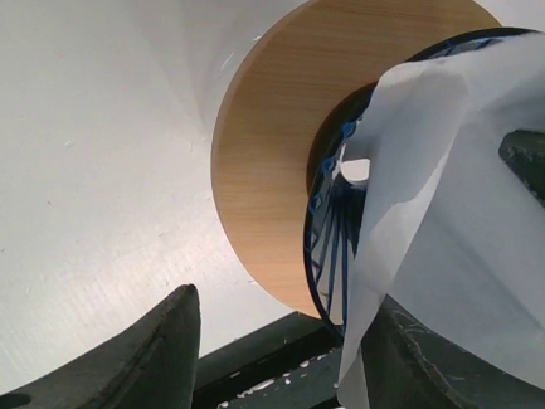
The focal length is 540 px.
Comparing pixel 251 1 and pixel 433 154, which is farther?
pixel 251 1

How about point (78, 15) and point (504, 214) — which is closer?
point (504, 214)

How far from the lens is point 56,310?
1.057 ft

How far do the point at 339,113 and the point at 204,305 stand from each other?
0.207 meters

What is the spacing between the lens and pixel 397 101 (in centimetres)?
12.2

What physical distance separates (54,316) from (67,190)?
0.261 ft

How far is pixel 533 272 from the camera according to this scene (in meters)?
0.152

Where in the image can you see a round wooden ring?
(302, 116)

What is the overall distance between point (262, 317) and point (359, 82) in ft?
0.732

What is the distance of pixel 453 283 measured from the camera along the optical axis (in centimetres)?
15.3

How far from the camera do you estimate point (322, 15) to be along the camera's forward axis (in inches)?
6.45

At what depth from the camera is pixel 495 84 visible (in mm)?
126

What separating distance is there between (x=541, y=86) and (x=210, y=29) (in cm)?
20.4

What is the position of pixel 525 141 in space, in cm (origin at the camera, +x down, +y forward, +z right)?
(-1.6, 13.7, 6.5)

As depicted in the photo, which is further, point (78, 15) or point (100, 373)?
point (78, 15)

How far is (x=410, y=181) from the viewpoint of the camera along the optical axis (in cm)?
11.2

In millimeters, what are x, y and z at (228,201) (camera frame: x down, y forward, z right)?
(-1, 175, -14)

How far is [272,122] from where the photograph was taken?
0.170 metres
